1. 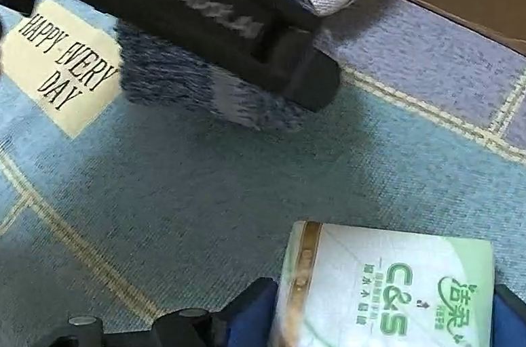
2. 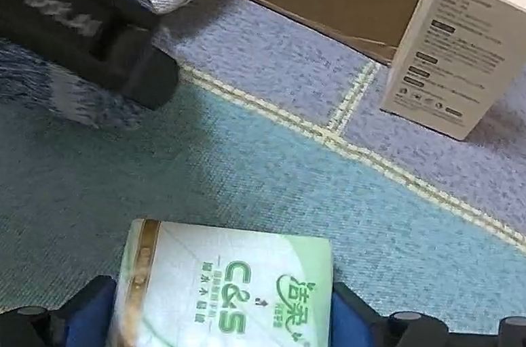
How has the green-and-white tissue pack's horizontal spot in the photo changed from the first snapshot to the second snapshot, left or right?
left
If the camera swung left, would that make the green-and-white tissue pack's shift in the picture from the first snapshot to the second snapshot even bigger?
no
